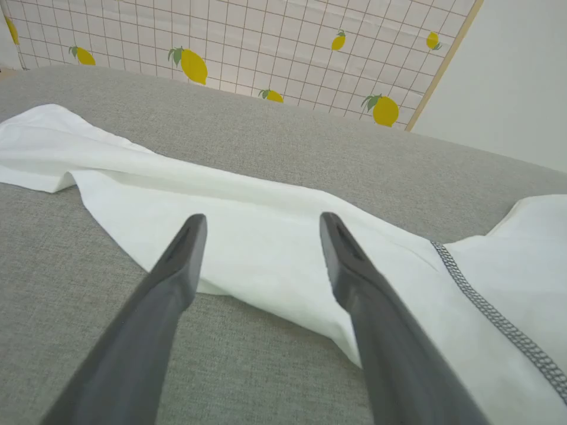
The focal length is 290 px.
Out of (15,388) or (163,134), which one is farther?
(163,134)

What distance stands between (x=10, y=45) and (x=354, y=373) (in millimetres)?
1248

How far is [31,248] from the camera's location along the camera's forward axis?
6.12 inches

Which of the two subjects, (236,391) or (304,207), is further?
(304,207)

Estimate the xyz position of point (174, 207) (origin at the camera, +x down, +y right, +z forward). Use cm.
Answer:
(-0.4, -7.7, 19.8)

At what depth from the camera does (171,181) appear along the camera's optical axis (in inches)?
7.98

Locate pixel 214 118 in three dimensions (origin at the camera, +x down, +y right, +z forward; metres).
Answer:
(-0.103, -0.075, 0.306)

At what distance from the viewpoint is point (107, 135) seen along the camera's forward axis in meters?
0.24

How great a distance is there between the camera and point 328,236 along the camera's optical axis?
0.10 metres

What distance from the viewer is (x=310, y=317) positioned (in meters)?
0.16

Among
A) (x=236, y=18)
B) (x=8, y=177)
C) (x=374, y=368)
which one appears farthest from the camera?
(x=236, y=18)

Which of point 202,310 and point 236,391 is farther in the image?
point 202,310

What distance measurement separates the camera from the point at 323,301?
0.537ft

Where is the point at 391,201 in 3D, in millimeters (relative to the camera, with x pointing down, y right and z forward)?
(-10, 93, 264)

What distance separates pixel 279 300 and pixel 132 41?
36.65 inches

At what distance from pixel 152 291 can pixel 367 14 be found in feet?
2.87

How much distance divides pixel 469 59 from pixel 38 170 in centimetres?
116.1

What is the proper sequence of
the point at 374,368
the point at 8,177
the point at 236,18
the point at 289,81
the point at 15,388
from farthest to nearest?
the point at 289,81, the point at 236,18, the point at 8,177, the point at 15,388, the point at 374,368

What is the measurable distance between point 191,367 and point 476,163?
39.0 cm

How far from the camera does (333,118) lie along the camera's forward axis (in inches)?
15.41

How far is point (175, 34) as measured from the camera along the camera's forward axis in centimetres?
76.2

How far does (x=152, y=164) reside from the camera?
0.20 meters

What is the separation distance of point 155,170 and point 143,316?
0.15 meters
